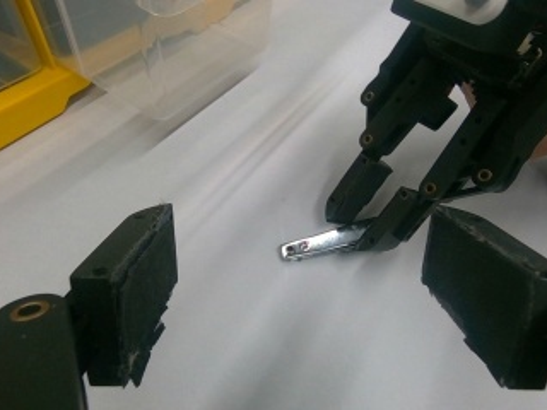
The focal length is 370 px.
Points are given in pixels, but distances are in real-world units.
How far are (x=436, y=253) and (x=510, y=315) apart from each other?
0.027 meters

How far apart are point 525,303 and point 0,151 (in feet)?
0.890

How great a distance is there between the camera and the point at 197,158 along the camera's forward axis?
23.6 centimetres

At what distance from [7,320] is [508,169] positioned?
16.5cm

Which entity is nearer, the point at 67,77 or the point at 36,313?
the point at 36,313

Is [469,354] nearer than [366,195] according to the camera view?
Yes

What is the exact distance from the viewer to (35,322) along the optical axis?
0.205 feet

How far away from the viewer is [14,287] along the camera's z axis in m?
0.173

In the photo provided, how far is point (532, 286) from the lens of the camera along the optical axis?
0.067m

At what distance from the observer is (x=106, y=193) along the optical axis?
21.2 centimetres

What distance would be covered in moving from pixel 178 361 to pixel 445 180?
13.9 centimetres

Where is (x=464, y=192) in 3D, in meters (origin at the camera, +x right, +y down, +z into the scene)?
(0.083, -0.006, 0.163)

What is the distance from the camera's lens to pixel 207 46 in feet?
0.781

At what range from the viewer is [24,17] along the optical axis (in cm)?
20.9

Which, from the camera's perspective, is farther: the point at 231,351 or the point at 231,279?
the point at 231,279

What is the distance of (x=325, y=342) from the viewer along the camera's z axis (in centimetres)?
17.0

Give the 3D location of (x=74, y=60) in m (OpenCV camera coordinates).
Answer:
(-0.122, -0.088, 0.222)

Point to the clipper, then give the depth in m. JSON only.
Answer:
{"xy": [323, 245], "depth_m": 0.198}
